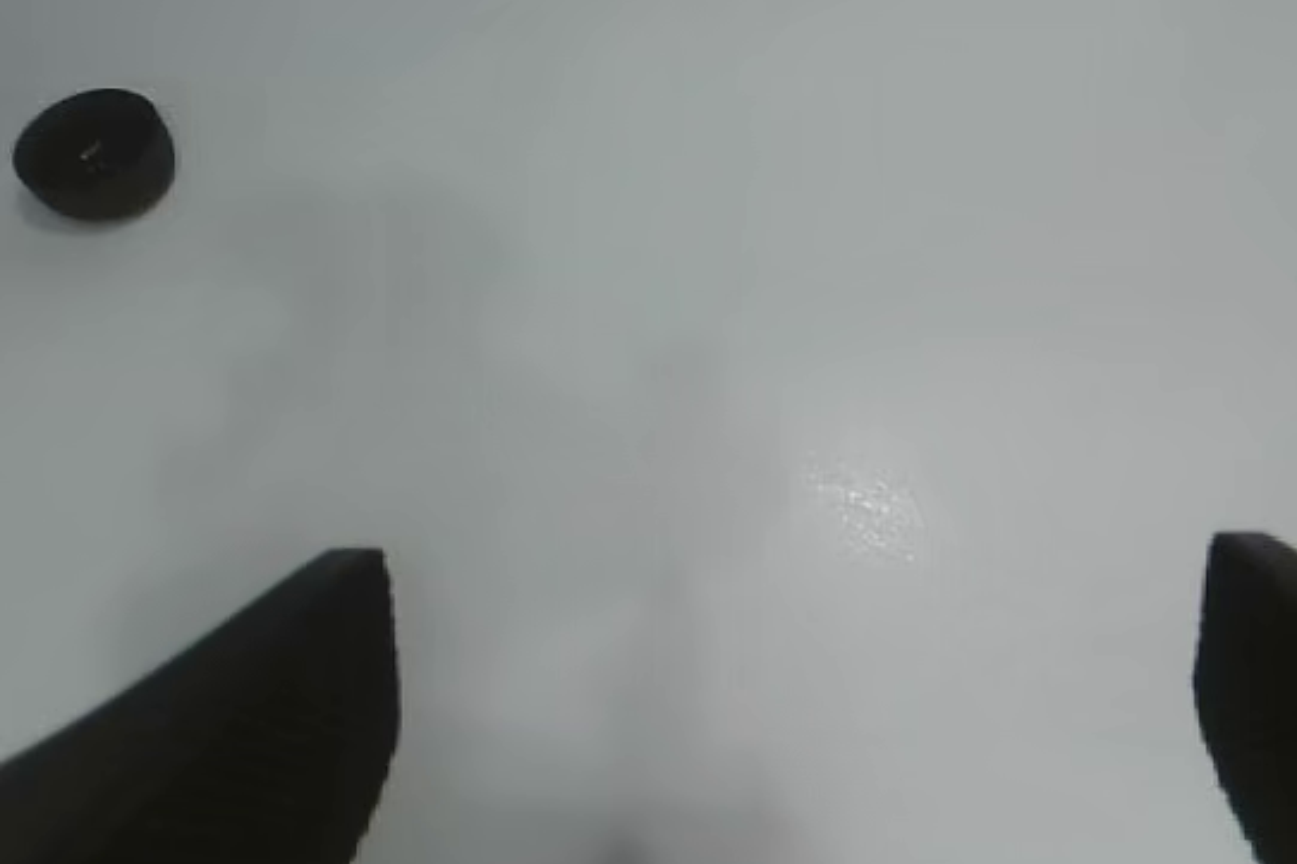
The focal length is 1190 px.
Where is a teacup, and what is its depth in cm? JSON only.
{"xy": [94, 154], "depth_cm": 40.8}
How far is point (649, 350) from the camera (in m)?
0.395
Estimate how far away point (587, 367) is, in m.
0.391
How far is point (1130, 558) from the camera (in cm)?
36.6
